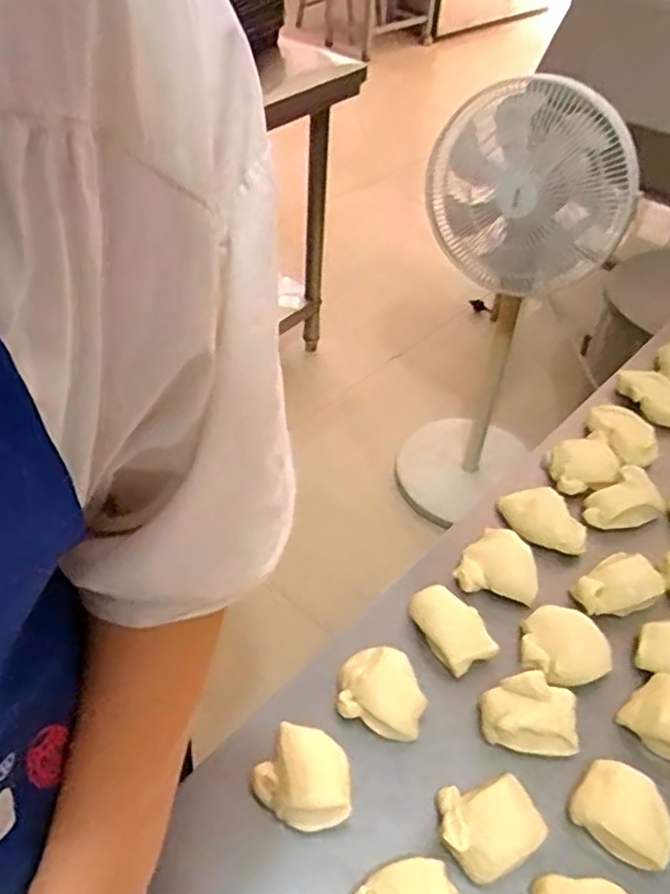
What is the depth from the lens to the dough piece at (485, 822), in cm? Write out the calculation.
Opposite edges: (442, 787), (499, 879)
Actual size across the line of sight ≈ 7.1 cm
Apparent size = √((499 - 442)² + (879 - 787)²) = 108 px
Focal length ≈ 700 px
Distance from the camera = focal length × actual size / apparent size = 700 × 7.1 / 108 = 46.0 cm
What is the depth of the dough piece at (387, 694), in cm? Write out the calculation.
Opposite edges: (383, 646), (384, 739)
Actual size across the line of sight ≈ 7.0 cm
Apparent size = √((384 - 383)² + (739 - 646)²) = 93 px
Distance from the camera = focal length × actual size / apparent size = 700 × 7.0 / 93 = 52.7 cm
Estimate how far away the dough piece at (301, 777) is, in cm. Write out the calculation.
Opposite edges: (301, 725), (301, 833)
Actual size across the line of sight ≈ 7.4 cm
Apparent size = 833 - 725 = 108 px
Distance from the camera = focal length × actual size / apparent size = 700 × 7.4 / 108 = 48.0 cm
